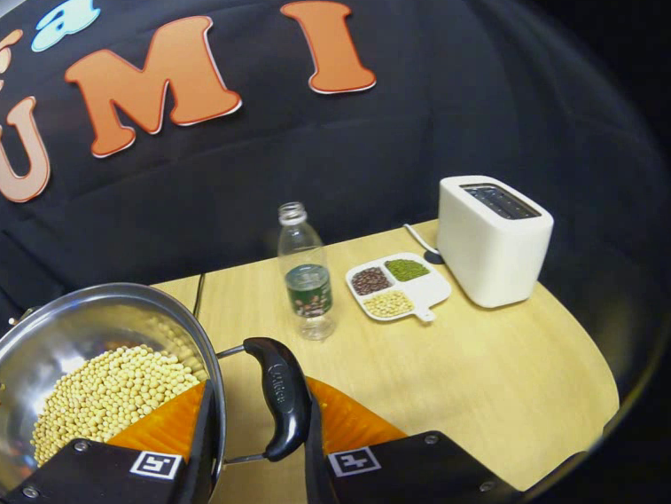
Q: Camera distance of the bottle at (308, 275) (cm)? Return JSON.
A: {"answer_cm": 36.4}
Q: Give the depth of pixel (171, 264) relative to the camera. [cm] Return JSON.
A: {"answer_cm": 66.3}
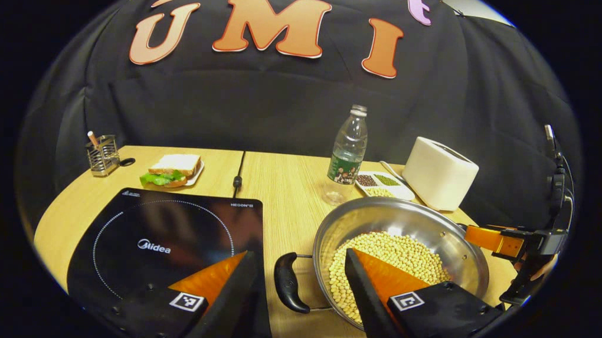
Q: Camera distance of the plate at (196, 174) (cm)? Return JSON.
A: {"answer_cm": 38.9}
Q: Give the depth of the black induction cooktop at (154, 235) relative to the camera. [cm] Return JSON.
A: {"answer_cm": 16.4}
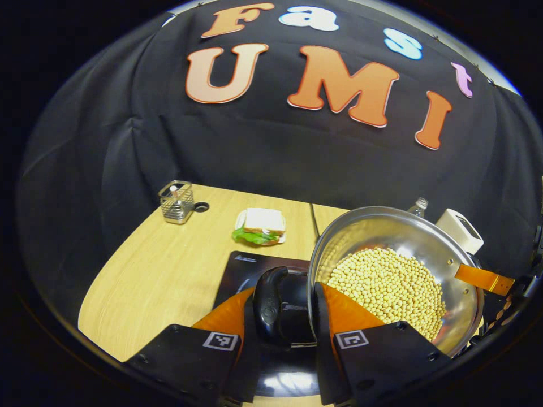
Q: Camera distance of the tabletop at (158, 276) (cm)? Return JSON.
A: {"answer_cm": 31.4}
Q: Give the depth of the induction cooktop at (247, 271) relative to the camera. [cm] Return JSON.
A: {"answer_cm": 34.2}
